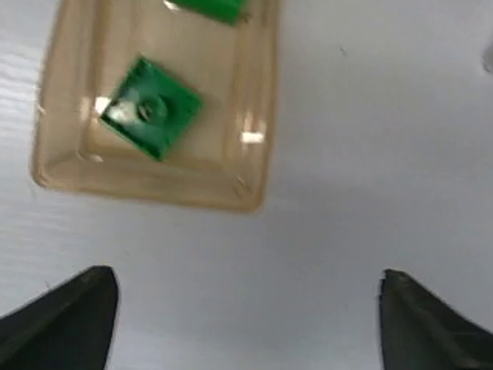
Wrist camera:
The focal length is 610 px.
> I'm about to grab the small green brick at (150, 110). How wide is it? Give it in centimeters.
3.1 centimeters.
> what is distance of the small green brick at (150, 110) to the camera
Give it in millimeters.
245 millimeters.
